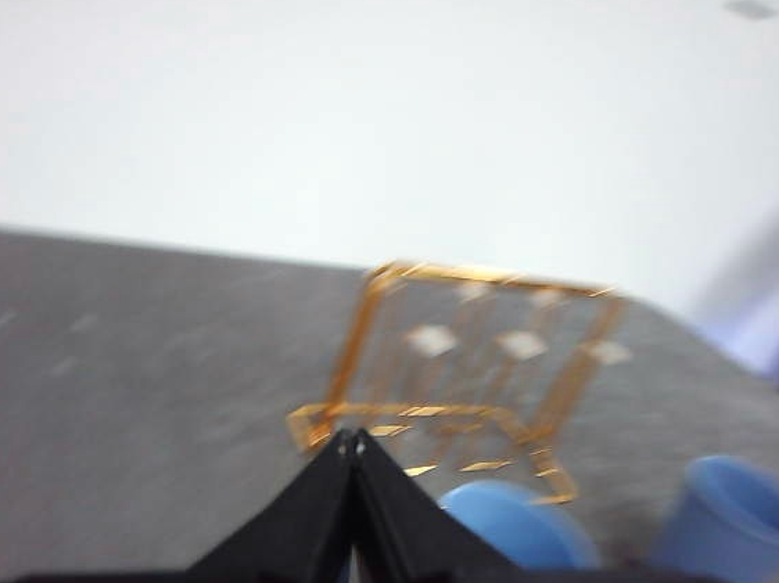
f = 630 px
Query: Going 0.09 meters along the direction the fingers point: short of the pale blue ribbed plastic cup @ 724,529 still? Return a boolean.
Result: true
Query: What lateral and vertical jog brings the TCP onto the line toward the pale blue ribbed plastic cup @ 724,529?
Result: 0.247 meters right / 0.203 meters down
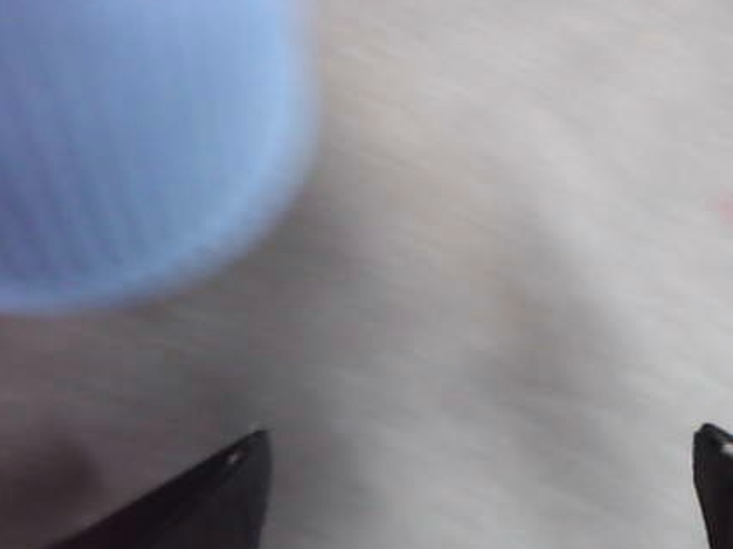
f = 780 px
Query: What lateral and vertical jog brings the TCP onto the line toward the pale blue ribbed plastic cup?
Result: 0.057 meters left / 0.052 meters up
